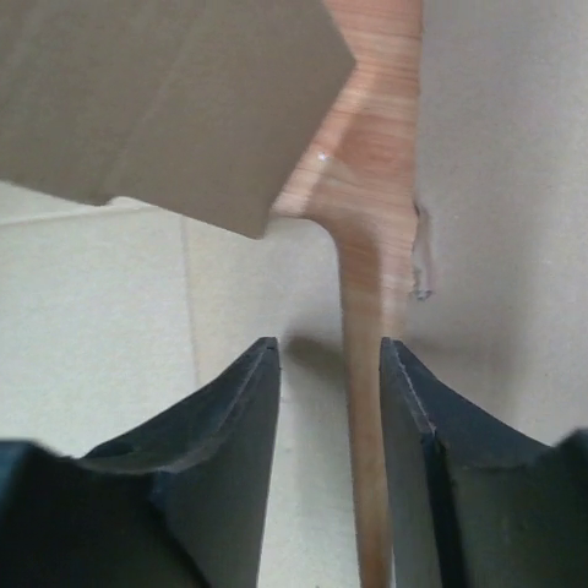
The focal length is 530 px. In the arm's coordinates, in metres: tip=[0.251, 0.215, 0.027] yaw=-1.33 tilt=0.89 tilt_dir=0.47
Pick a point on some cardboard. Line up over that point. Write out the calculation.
Cardboard: pixel (152, 101)
Where the gripper would land: (325, 347)
Offset right in the picture ≈ -0.008 m
Offset up in the picture ≈ 0.052 m
Picture right, in the arm's axes = (cos(yaw), sin(yaw)) = (cos(-1.33), sin(-1.33)) = (0.238, -0.971)
Picture up, in the arm's axes = (-sin(yaw), cos(yaw)) = (0.971, 0.238)
Move = offset right × picture right + offset up × picture up = -0.008 × (0.238, -0.971) + 0.052 × (0.971, 0.238) = (0.049, 0.020) m
Goal = tip + move = (0.251, 0.215) + (0.049, 0.020) = (0.300, 0.235) m
Distance to move = √(0.049² + 0.020²) = 0.053 m
Lined up before moving (within 0.02 m)? 0.053 ≥ 0.02, so no
